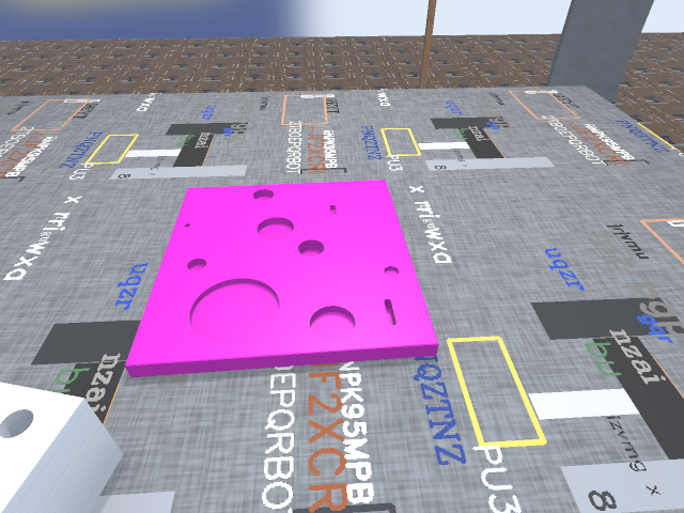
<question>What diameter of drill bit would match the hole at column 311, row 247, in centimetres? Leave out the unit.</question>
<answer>1.9</answer>
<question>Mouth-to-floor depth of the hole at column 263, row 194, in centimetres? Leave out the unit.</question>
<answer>0.7</answer>
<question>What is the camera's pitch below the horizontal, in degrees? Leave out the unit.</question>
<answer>40</answer>
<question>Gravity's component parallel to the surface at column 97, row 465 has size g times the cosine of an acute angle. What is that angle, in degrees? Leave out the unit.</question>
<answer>0</answer>
